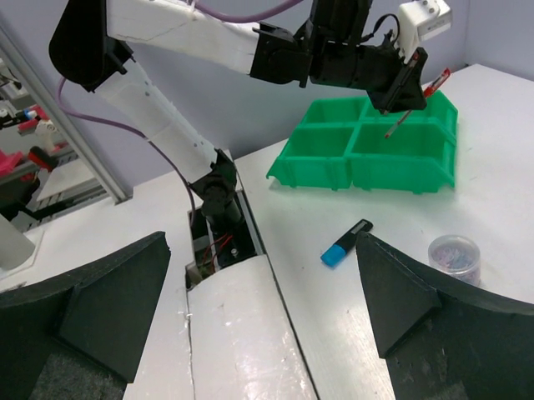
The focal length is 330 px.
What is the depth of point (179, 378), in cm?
43.9
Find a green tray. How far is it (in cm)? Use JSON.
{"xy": [409, 157], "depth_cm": 52.8}
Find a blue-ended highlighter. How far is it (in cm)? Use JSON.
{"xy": [340, 249], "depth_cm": 50.9}
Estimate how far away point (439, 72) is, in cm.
91.1
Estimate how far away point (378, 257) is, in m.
0.118
